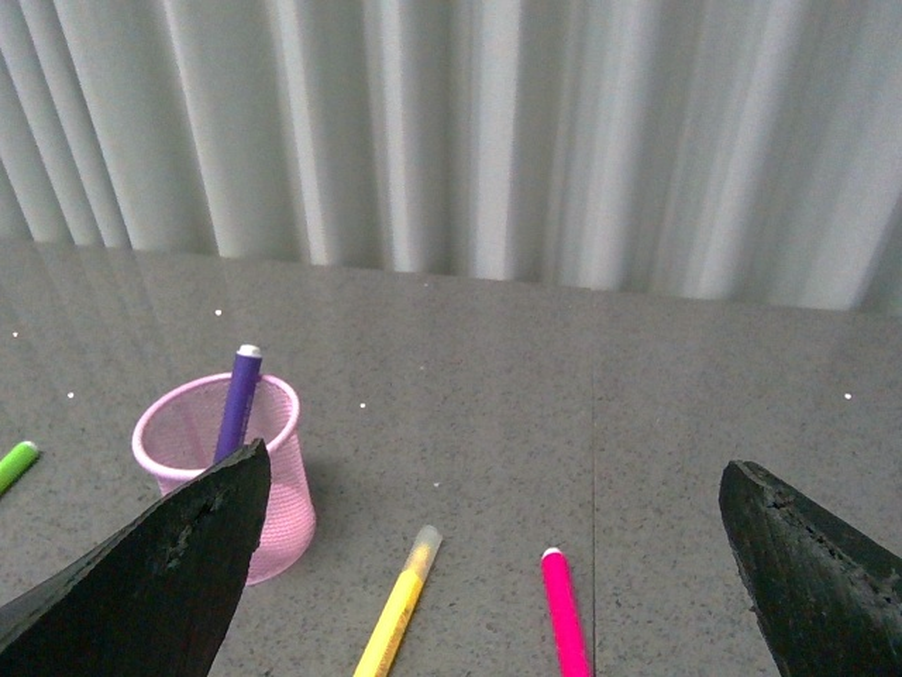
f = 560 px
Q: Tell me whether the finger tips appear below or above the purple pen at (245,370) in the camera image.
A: below
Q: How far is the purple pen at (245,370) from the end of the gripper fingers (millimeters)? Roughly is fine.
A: 249
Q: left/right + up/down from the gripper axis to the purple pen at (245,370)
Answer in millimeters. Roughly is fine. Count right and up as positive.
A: [-124, -101]
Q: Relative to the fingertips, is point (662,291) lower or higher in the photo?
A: higher
